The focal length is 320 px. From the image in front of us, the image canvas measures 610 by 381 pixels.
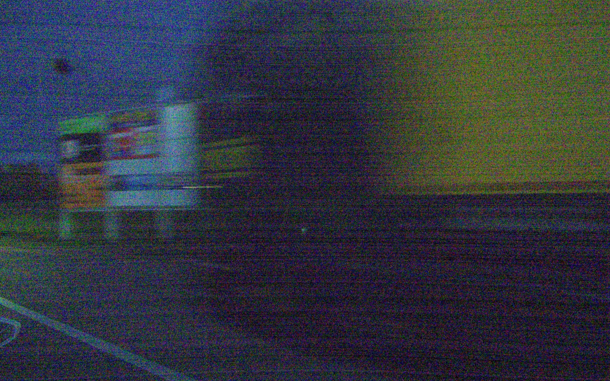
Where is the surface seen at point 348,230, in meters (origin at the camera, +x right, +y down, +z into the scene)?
(0.37, 0.33, 2.78)

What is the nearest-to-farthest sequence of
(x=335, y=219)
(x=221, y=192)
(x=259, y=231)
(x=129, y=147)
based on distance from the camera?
1. (x=335, y=219)
2. (x=259, y=231)
3. (x=221, y=192)
4. (x=129, y=147)

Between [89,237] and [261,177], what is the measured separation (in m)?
9.44

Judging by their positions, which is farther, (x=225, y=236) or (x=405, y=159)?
(x=225, y=236)

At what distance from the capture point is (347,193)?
2.80 m

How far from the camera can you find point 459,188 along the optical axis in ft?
7.14

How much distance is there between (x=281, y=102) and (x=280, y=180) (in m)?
0.71

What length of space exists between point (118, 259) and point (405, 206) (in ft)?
25.2

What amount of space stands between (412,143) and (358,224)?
0.78 m

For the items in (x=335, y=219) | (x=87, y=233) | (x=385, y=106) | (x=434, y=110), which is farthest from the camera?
(x=87, y=233)

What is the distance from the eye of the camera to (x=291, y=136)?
3060mm

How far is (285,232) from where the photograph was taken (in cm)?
306

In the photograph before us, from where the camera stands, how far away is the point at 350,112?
8.99 feet

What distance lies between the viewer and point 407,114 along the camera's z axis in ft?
8.05

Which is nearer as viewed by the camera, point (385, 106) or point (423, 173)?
point (423, 173)

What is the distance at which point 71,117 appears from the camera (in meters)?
10.6

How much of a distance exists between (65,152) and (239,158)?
983 cm

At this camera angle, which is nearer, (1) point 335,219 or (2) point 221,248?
(1) point 335,219

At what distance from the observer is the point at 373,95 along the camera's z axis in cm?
260

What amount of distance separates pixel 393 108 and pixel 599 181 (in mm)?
2675

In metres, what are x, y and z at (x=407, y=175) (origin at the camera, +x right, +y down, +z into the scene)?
(0.79, -0.11, 2.47)

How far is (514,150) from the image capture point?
2.06 meters

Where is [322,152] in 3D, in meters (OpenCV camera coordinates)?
(0.16, -0.32, 2.90)
